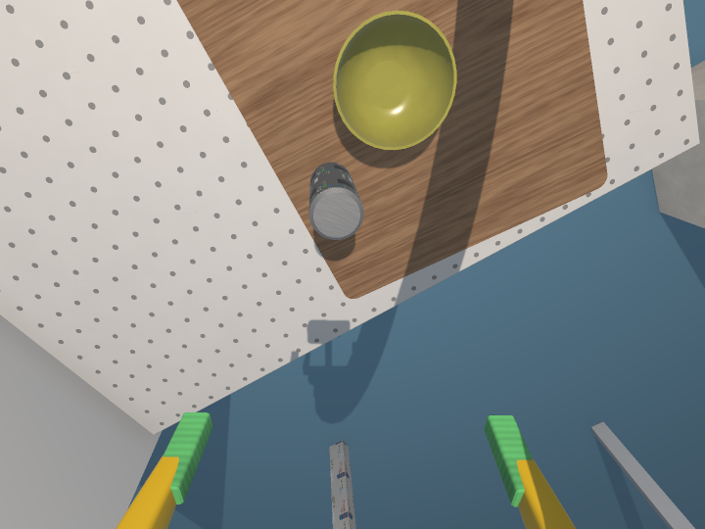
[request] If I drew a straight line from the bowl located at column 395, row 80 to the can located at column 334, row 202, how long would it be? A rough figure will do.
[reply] 0.2 meters
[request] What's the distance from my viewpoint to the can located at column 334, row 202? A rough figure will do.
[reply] 0.3 meters
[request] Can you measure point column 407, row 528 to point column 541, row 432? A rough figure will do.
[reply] 1.0 meters
